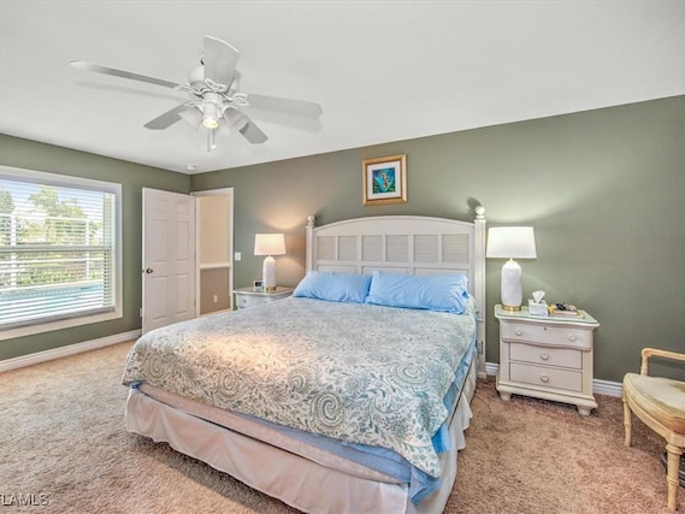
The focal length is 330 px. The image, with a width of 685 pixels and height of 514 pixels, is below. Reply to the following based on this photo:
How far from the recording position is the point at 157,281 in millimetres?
4645

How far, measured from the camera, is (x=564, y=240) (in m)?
2.88

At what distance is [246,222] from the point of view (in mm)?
4818

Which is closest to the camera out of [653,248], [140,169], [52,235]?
[653,248]

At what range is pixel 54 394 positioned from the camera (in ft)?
9.52

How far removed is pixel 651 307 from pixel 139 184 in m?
5.86

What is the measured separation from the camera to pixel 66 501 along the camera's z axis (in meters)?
1.68

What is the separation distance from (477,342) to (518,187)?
4.96 feet

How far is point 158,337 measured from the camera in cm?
208

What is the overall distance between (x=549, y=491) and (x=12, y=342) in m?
4.90

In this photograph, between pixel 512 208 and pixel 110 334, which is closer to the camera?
pixel 512 208

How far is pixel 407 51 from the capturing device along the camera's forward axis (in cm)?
198

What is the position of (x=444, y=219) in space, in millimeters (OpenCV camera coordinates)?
(1046, -380, 3322)

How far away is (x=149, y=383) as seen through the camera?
203 cm

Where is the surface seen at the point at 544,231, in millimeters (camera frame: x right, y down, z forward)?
(1847, -231, 2950)

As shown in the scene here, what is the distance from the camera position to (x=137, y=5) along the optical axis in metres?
1.63

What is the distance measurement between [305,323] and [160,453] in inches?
45.6

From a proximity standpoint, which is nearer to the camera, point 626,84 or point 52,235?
point 626,84

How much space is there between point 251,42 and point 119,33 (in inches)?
27.8

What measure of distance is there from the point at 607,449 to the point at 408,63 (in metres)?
2.74

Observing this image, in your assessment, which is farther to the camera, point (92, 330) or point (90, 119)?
point (92, 330)

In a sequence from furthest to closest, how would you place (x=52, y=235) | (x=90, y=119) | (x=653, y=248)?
(x=52, y=235) > (x=90, y=119) > (x=653, y=248)

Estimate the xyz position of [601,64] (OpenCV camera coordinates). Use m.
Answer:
(1.67, -1.24, 2.08)
